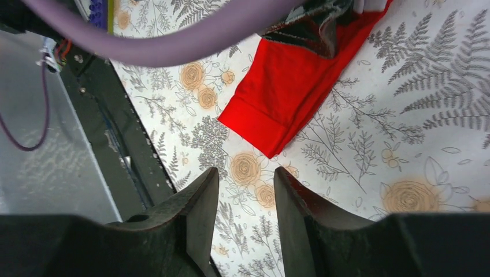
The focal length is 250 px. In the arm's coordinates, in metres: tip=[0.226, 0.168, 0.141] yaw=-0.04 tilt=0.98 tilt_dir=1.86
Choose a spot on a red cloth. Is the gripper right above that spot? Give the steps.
Red cloth: at (288, 82)
Going straight down, the gripper lands at: (302, 160)
Offset right in the picture ≈ -0.011 m
Offset up in the picture ≈ 0.087 m
Picture right, in the arm's axes = (cos(yaw), sin(yaw)) = (cos(-0.04), sin(-0.04)) = (0.999, -0.040)
Picture up, in the arm's axes = (-sin(yaw), cos(yaw)) = (0.040, 0.999)
Move = offset right * picture right + offset up * picture up = -0.011 * (0.999, -0.040) + 0.087 * (0.040, 0.999) = (-0.008, 0.087) m
Goal = tip + move = (0.226, 0.168) + (-0.008, 0.087) = (0.218, 0.255) m
Distance to move = sqrt((-0.008)^2 + 0.087^2) = 0.087 m
Lined up (within 0.02 m)? 0.087 >= 0.02, so no
